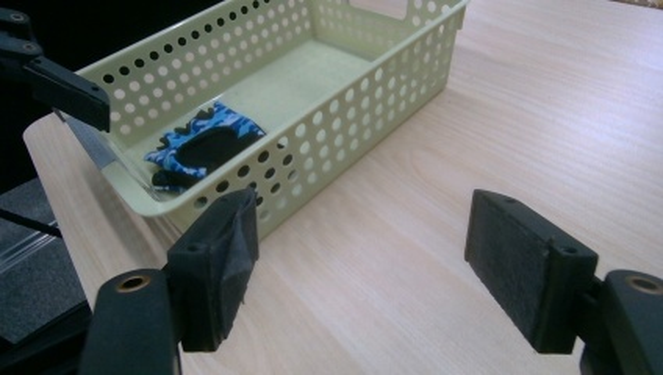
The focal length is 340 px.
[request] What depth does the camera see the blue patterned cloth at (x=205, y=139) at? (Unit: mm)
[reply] 298
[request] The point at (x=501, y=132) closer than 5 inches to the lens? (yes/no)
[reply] no
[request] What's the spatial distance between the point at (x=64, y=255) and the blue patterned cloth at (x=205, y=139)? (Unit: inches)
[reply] 44.3
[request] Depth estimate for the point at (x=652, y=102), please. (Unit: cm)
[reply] 28.0
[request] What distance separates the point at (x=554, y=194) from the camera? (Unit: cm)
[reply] 23.8
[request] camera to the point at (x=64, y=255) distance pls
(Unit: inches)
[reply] 43.0
